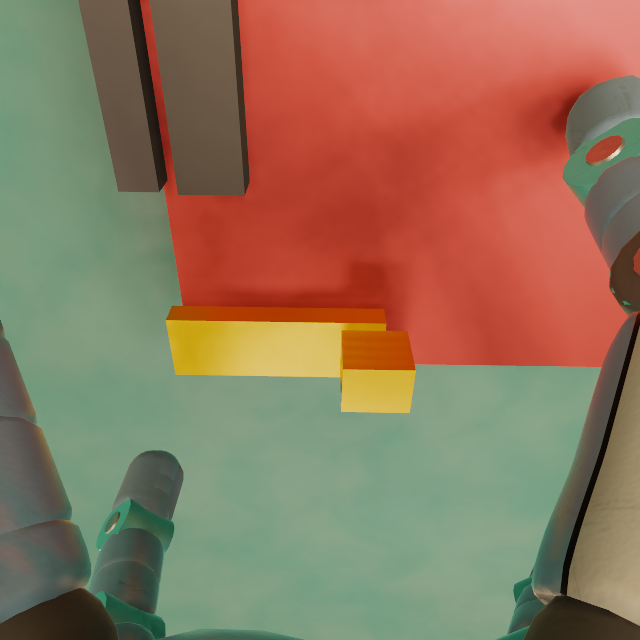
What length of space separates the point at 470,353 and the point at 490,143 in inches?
2.08

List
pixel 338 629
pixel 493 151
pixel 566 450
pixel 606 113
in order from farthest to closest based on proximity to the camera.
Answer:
pixel 338 629 → pixel 566 450 → pixel 493 151 → pixel 606 113

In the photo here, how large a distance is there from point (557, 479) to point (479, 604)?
0.109m

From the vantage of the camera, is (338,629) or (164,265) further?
(338,629)

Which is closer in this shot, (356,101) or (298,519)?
(356,101)

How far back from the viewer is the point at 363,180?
0.111 m

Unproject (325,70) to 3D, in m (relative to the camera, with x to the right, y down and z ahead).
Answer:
(0.001, -0.046, 0.100)

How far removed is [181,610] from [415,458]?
17.9 centimetres

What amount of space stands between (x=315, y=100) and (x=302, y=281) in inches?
1.57

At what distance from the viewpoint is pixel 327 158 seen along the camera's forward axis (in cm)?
10.9

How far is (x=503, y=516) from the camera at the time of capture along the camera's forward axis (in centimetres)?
25.9

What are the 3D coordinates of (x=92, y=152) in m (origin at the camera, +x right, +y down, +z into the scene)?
(-0.068, -0.050, 0.162)

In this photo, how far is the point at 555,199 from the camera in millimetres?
113

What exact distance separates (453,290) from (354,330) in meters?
0.025

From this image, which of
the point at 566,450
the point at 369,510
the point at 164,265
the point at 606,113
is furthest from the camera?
the point at 369,510

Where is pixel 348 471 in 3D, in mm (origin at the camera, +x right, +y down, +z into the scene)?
(13, 68, 242)

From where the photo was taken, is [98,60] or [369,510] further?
[369,510]

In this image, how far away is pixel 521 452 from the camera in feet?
0.766

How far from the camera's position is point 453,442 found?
0.230 m

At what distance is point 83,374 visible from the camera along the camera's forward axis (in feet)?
0.695

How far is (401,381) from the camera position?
113 millimetres

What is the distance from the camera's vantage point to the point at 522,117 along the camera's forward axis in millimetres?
104

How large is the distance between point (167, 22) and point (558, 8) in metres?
0.067
